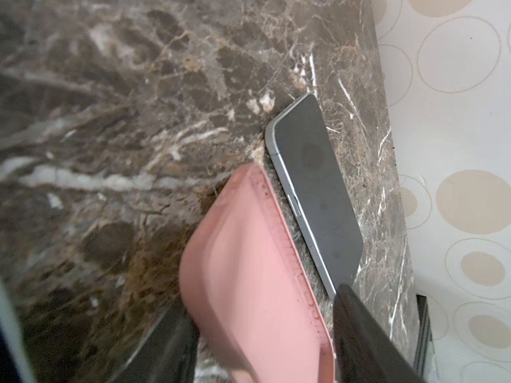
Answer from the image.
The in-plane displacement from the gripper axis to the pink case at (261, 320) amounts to 0.2 cm left and 3.5 cm down.
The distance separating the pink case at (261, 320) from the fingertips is 3.7 cm.
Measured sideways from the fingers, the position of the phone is 2.2 cm right.
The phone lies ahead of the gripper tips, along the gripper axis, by 9.6 cm.
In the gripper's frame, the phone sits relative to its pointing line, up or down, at 2.0 cm up.
